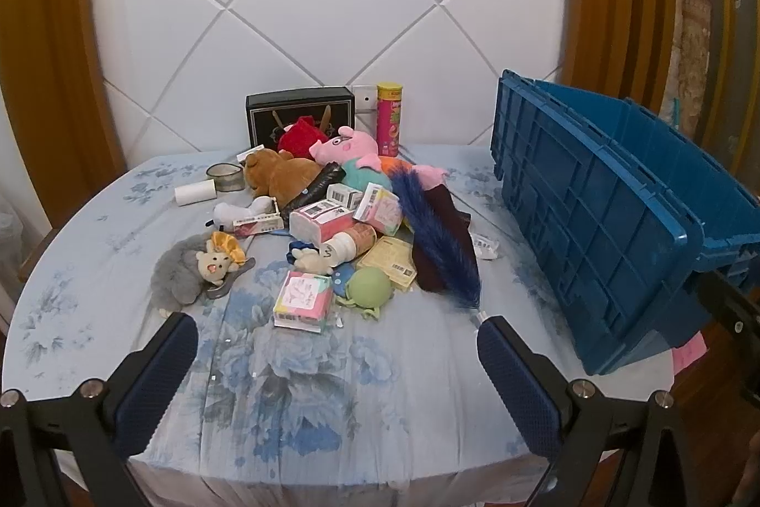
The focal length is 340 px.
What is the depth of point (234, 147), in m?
1.03
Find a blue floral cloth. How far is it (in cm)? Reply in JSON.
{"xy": [292, 387], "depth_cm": 40.9}
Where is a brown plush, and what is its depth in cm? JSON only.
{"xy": [281, 176], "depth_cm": 69.2}
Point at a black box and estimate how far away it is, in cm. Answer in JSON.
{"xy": [300, 111], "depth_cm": 82.6}
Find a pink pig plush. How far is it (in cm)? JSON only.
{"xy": [352, 148], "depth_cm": 67.4}
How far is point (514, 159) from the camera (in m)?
0.58
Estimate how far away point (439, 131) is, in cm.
101.8
